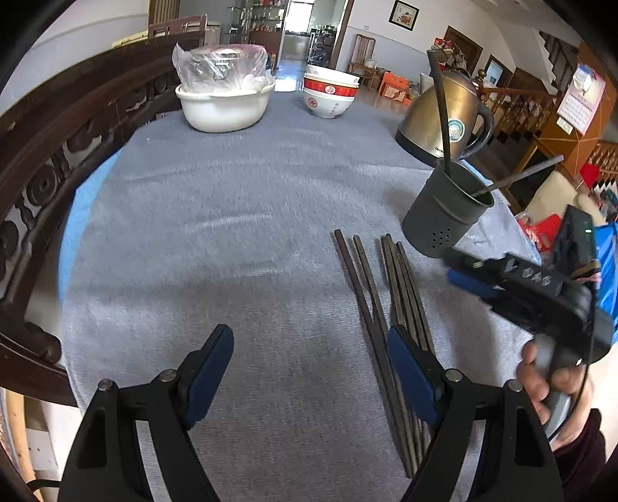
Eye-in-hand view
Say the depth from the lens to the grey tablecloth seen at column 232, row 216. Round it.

10 in.

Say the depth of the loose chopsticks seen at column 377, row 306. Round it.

8 in.

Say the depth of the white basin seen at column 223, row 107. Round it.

12 in.

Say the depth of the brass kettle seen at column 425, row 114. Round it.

14 in.

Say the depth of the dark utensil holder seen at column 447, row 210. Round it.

8 in.

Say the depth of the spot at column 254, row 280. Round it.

8 in.

